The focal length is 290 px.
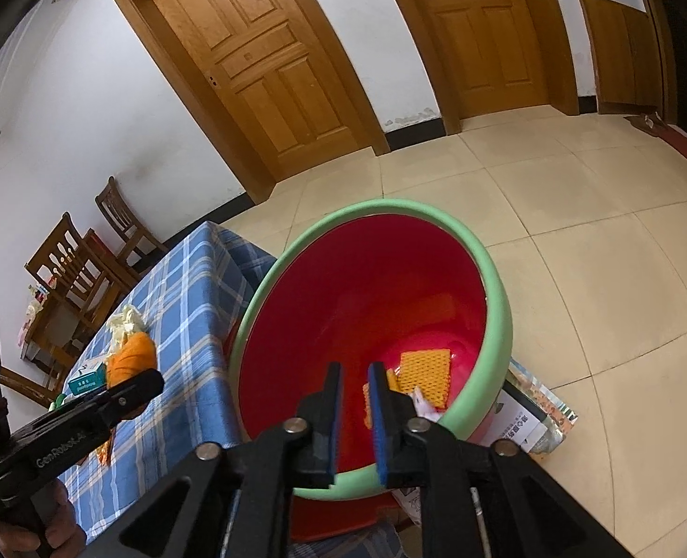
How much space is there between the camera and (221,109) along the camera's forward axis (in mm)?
1550

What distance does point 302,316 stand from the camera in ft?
1.094

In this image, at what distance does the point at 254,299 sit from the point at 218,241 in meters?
0.186

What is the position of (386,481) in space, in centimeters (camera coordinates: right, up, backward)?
(1.1, -5.3, -6.1)

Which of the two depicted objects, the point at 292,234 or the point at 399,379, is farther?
the point at 292,234

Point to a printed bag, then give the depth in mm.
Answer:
(535, 417), 275 mm

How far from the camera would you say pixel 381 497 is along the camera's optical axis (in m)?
0.291

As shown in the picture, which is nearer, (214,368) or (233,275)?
(214,368)

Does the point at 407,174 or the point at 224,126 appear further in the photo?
the point at 224,126

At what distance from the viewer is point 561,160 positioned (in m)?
0.968

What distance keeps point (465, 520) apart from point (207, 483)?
5.8 cm

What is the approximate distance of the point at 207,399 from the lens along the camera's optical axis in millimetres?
174

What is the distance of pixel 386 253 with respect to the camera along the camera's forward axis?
0.297m

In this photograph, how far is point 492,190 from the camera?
1.024m

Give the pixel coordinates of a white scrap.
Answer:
(420, 401)

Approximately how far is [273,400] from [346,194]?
4.330 ft

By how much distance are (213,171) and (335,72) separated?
1.035 m

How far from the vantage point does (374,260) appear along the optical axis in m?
0.310

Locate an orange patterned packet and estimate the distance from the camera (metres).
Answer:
[425,375], 0.379 metres

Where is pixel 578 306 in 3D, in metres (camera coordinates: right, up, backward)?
(0.631, -0.062, -0.582)
